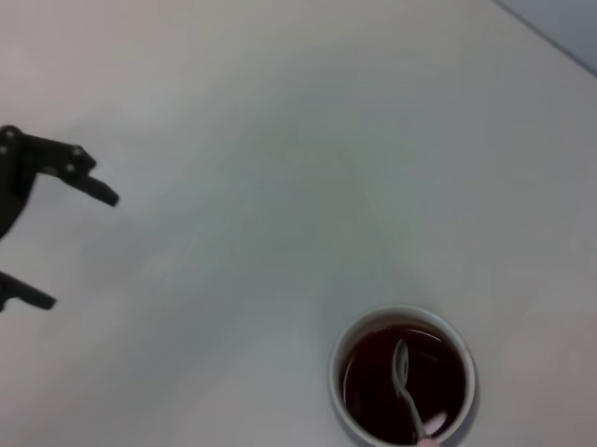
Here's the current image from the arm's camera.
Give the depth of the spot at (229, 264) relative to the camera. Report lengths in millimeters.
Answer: Close to 455 millimeters.
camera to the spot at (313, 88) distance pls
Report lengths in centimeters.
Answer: I'd say 51.0 centimeters.
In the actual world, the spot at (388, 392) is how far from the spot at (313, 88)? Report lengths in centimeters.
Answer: 27.4 centimeters
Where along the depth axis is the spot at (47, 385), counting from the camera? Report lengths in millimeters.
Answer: The depth is 443 millimeters.
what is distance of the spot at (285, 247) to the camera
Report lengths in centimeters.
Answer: Depth: 45.2 centimeters.
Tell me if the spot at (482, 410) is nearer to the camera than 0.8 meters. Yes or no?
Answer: yes
